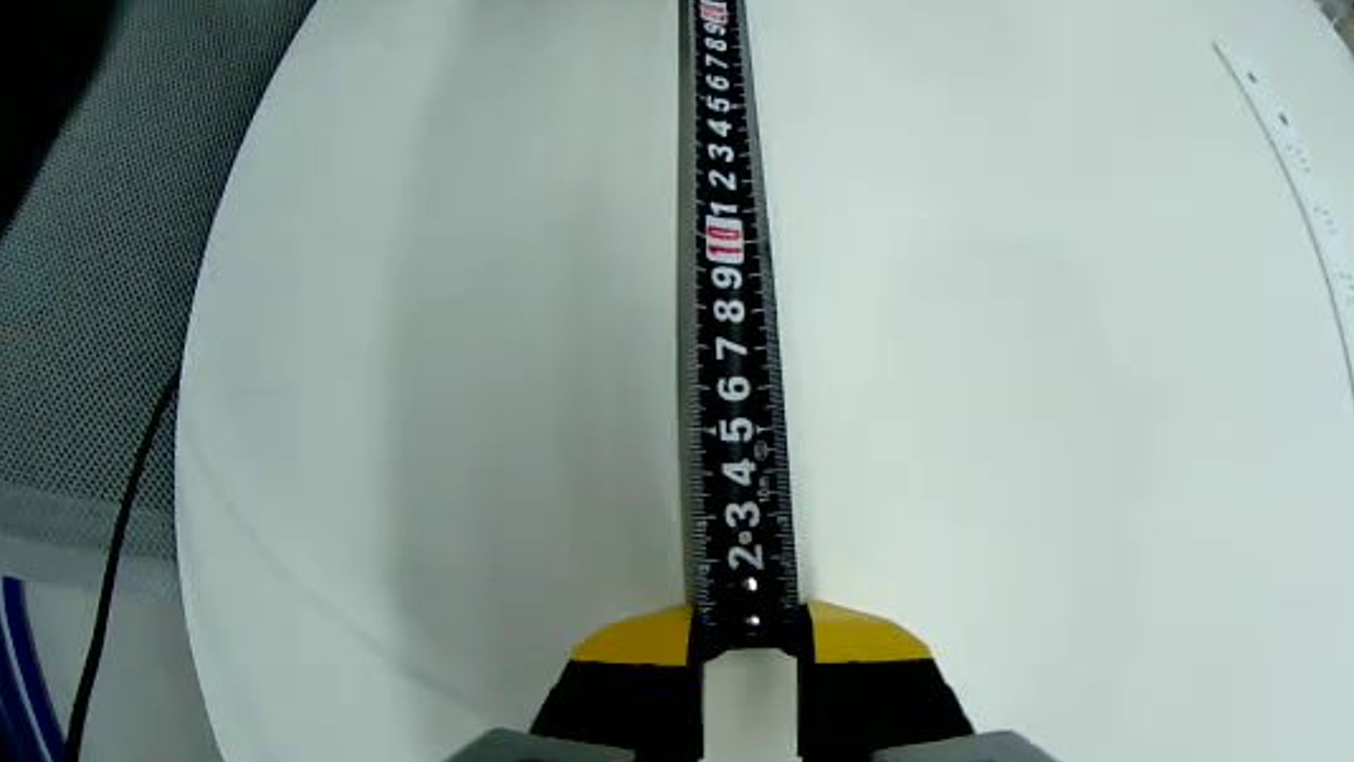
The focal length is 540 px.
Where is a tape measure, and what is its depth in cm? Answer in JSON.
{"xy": [737, 472], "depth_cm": 12.4}
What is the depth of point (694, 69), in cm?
15.8
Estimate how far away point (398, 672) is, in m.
0.115
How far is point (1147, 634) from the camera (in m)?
0.122
